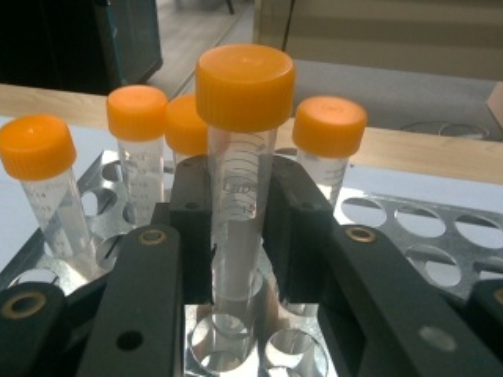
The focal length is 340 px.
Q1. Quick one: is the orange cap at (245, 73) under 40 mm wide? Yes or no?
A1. yes

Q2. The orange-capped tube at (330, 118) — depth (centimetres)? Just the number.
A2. 9.9

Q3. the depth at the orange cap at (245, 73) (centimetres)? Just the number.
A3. 6.1

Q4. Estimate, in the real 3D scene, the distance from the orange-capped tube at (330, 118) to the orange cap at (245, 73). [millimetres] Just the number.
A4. 48

